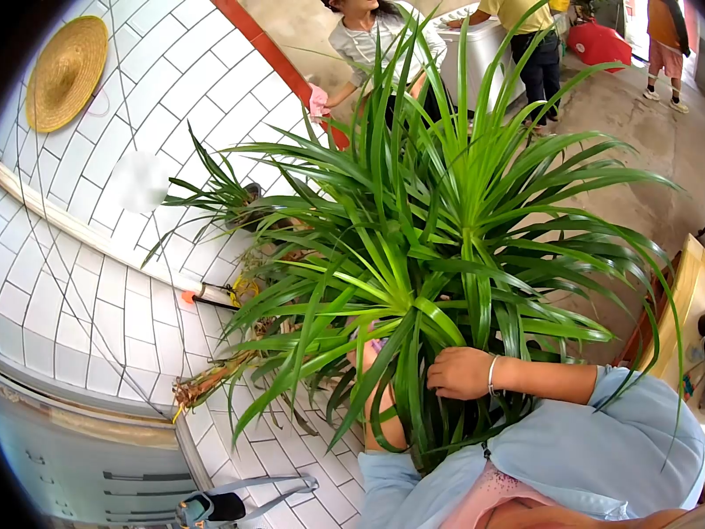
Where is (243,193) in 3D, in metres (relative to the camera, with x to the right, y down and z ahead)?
(-0.430, -0.278, 0.985)

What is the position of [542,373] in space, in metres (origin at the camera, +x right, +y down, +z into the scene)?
(0.263, 0.151, 0.288)

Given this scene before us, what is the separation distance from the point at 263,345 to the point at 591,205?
2029mm

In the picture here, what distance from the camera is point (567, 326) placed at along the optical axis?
0.359 metres

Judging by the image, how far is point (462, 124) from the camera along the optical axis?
40.2cm

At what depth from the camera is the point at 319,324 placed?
0.378 meters

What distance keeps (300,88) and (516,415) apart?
1.371m

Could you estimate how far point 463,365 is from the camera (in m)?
0.368

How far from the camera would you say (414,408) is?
30.9cm

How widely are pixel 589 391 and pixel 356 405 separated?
33.3cm

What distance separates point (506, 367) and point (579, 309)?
1.274m

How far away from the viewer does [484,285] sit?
1.312ft

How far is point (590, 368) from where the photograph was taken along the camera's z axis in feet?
0.833

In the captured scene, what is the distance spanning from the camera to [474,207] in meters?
0.475

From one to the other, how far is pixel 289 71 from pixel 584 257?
49.04 inches

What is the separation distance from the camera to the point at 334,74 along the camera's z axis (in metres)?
1.381

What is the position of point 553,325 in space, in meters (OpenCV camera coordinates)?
(0.346, 0.103, 0.369)
